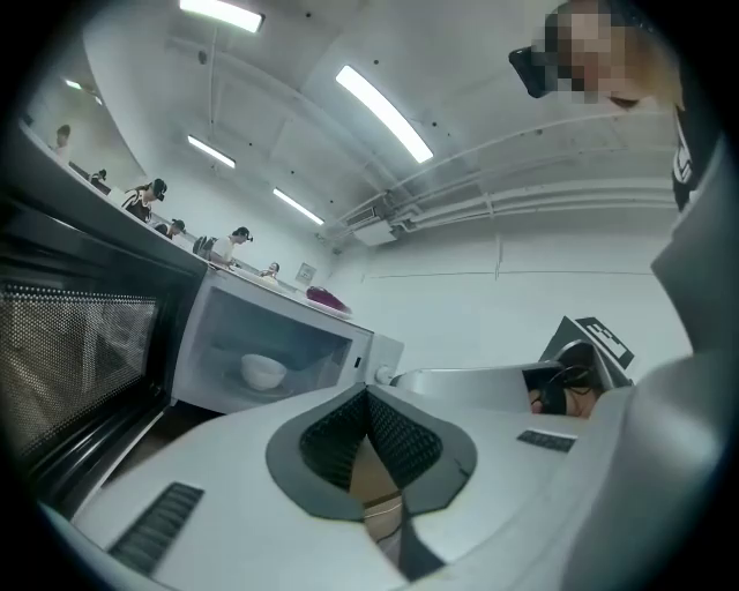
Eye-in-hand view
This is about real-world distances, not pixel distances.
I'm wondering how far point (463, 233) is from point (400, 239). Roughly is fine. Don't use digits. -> one hundred thirty centimetres
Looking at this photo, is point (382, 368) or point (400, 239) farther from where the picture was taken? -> point (400, 239)
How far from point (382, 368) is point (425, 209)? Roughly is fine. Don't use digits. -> two hundred ninety-four centimetres
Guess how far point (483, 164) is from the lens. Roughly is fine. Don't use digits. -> one hundred seventy-six centimetres
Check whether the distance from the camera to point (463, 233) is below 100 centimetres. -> nope
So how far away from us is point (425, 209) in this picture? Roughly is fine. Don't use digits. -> two hundred sixty-five centimetres
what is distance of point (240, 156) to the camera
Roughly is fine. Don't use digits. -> two hundred fifty-three centimetres
